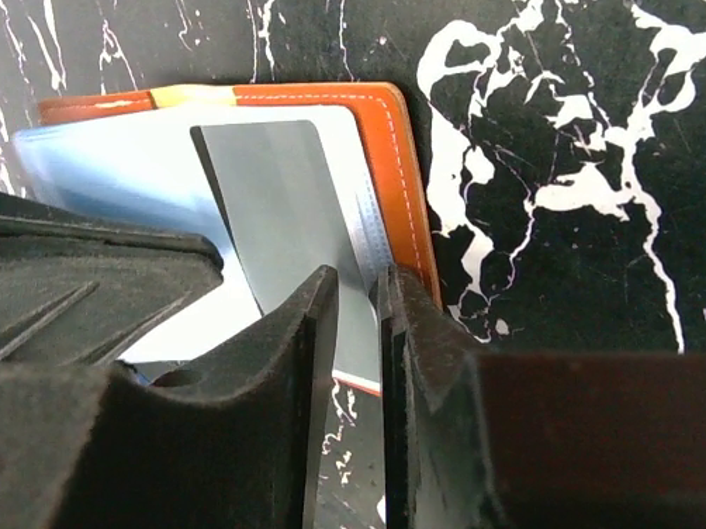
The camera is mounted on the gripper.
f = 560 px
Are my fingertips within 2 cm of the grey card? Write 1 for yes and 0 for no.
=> 0
